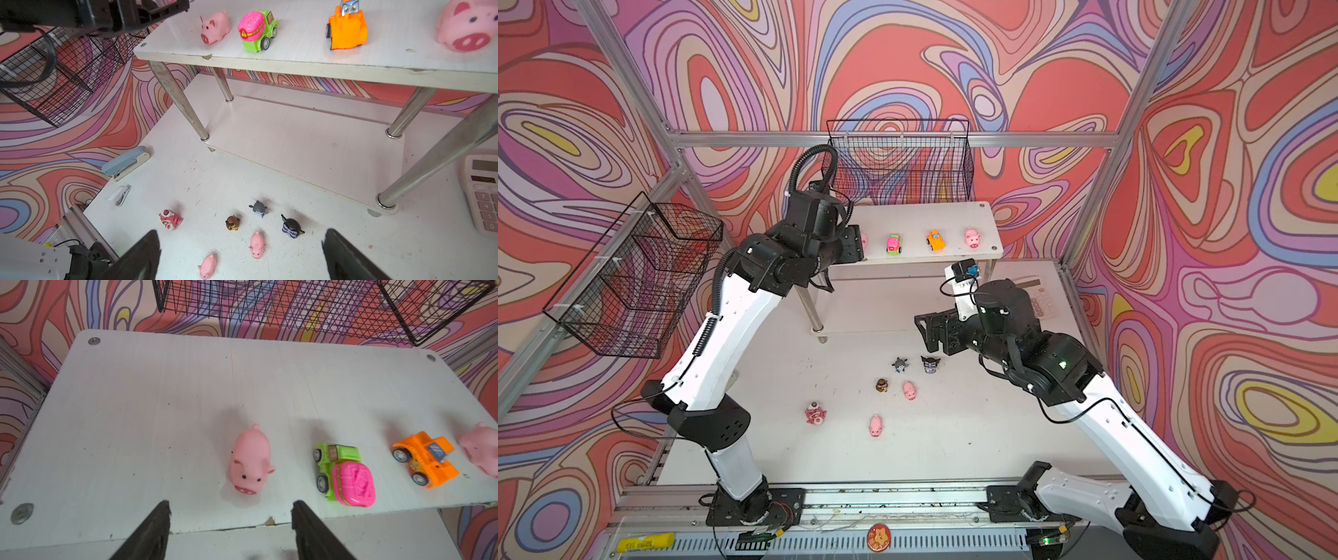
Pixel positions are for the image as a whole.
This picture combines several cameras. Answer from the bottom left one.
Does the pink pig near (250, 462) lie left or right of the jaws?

Right, judging by the image.

